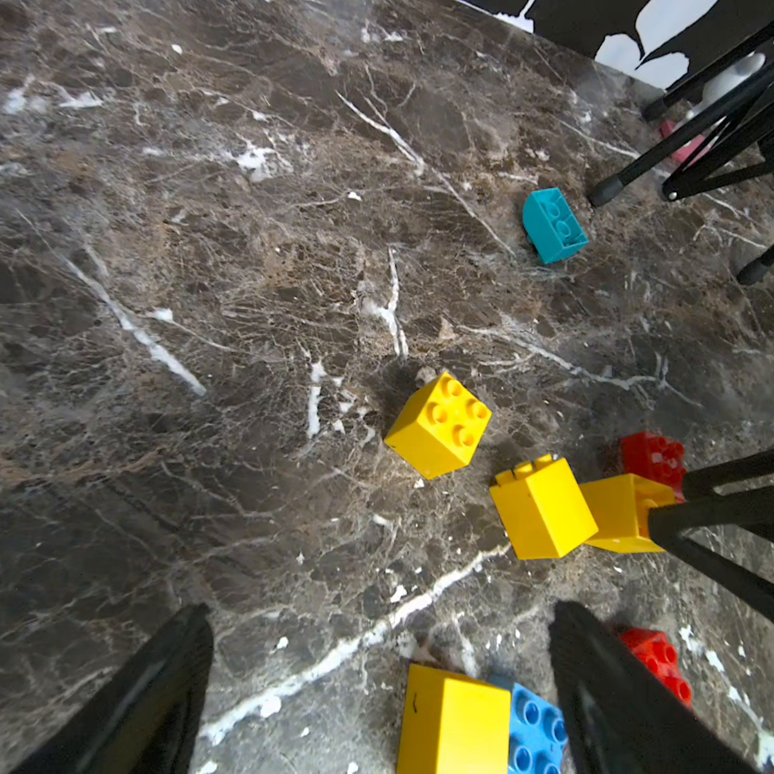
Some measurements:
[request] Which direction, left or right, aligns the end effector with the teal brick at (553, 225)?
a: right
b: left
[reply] a
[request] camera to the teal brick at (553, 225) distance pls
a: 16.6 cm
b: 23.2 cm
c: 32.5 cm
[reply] c
